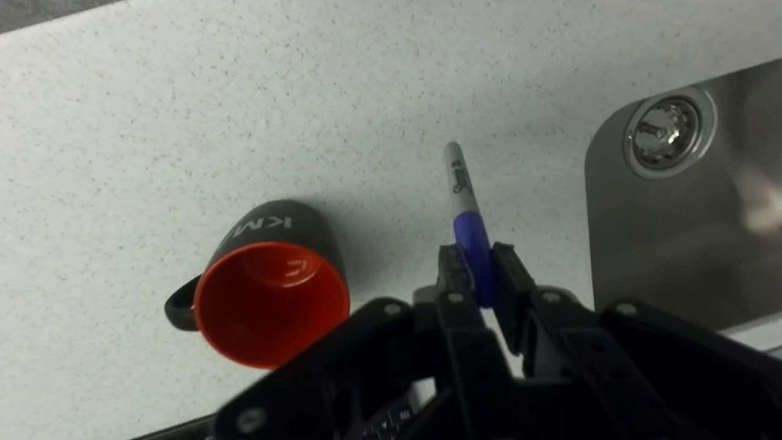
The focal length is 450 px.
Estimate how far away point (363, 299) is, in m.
0.377
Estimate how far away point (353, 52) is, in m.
0.297
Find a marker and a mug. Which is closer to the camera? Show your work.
Marker: at (471, 234), depth ≈ 17.9 cm
Mug: at (264, 301), depth ≈ 32.7 cm
Comparison: 17.9 < 32.7
Closer: marker
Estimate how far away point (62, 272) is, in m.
0.327
